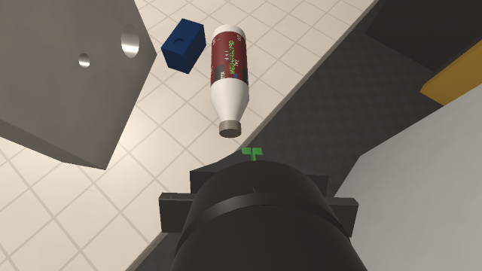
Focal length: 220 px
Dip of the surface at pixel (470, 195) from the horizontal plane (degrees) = 90
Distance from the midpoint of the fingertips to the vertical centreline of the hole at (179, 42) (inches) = 9
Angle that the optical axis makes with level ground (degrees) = 66
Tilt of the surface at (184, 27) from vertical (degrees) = 90
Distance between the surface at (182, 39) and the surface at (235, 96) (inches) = 6
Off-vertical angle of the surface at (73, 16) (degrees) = 0
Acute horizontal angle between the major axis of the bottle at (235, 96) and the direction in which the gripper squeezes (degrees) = 87
